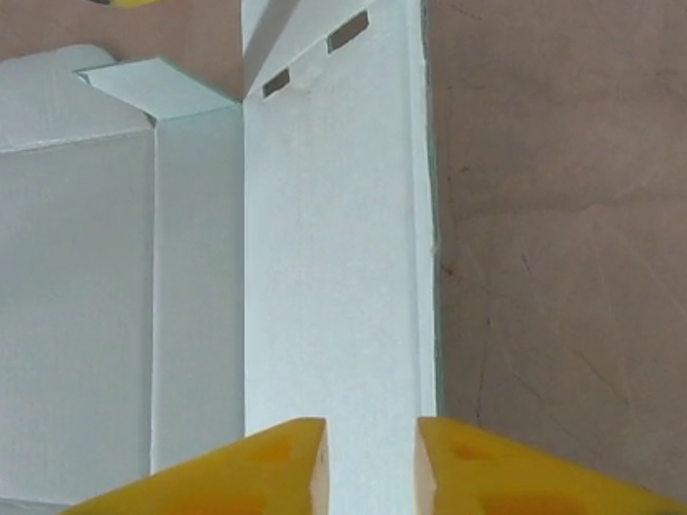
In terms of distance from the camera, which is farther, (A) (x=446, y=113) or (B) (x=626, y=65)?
(A) (x=446, y=113)

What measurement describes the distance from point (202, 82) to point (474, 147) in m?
0.095

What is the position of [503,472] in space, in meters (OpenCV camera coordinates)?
(0.018, 0.024, 0.075)

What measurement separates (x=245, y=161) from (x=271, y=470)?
16.3 cm

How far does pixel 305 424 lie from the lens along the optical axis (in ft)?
0.295

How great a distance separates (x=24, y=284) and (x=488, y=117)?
0.651ft

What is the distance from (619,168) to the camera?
0.601ft

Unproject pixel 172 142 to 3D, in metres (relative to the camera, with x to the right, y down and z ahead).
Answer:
(-0.065, -0.044, 0.245)

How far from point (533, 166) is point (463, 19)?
5.3cm

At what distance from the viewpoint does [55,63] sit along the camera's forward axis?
0.271 m

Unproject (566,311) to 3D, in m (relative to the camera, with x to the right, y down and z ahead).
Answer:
(0.064, 0.015, 0.188)

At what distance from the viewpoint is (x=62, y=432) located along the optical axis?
0.262m

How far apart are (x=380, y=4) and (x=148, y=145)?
5.32 inches

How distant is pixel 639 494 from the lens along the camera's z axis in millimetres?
70

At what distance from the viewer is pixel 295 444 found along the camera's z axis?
8.4cm

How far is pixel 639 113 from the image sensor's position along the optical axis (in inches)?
7.14

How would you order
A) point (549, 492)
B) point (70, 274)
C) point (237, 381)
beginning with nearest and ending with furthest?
1. point (549, 492)
2. point (237, 381)
3. point (70, 274)

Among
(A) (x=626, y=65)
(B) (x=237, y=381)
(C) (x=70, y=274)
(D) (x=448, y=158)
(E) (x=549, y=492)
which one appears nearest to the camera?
(E) (x=549, y=492)

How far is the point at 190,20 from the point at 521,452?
0.706ft

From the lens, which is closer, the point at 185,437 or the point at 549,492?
the point at 549,492

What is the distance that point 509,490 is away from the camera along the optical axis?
7.2cm

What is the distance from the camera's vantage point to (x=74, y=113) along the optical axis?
265mm

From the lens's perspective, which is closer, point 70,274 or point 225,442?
point 225,442
